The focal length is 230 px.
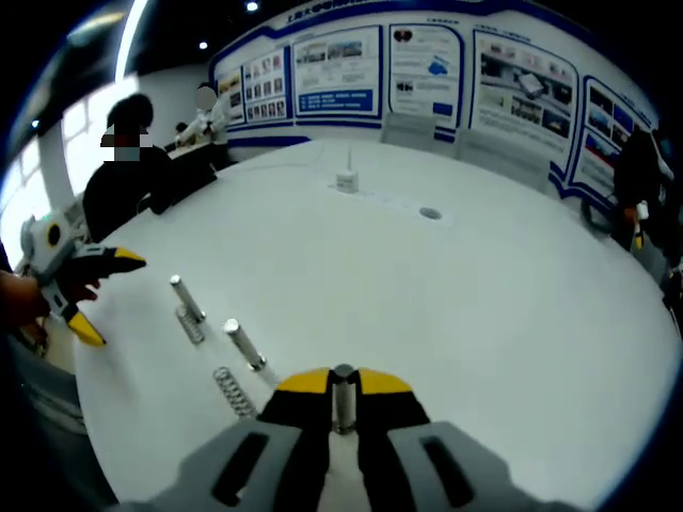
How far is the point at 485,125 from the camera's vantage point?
1.355 meters

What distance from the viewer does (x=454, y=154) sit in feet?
2.549

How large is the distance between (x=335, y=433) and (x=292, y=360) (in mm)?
72

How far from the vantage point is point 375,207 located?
383 millimetres

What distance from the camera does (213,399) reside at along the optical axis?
136 mm

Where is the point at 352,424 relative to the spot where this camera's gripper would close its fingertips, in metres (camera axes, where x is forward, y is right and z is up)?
(0.001, 0.001, -0.050)

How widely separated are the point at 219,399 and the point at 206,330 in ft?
0.254

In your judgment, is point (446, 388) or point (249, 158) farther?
point (249, 158)

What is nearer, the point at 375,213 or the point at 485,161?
the point at 375,213

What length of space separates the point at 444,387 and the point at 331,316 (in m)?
0.122

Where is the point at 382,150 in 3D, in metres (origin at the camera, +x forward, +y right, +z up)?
(0.772, 0.140, 0.426)

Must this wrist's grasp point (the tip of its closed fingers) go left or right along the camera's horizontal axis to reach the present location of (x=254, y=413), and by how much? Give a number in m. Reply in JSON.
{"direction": "left", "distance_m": 0.071}

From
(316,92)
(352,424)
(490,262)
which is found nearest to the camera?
(352,424)

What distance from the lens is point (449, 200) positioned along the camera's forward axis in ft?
1.399

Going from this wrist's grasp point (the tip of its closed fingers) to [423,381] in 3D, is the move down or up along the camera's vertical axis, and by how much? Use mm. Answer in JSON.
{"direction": "down", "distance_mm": 34}

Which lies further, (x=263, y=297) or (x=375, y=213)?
(x=375, y=213)

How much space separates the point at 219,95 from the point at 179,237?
450.0 centimetres

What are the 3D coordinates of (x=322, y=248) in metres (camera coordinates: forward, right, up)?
(0.292, -0.030, 0.019)

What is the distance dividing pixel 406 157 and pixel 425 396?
756 millimetres

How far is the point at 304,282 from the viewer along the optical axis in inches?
9.60

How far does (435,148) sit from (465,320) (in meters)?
2.052

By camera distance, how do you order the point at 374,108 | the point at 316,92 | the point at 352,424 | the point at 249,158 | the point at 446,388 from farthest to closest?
the point at 249,158 > the point at 316,92 > the point at 374,108 > the point at 446,388 > the point at 352,424

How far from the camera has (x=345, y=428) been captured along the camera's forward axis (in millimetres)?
126

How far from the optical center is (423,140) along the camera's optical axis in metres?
1.589

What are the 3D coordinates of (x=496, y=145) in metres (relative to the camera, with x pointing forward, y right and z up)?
(0.660, 0.608, 0.472)

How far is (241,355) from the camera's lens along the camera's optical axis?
0.562 feet

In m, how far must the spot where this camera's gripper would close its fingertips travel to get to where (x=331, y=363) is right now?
0.053
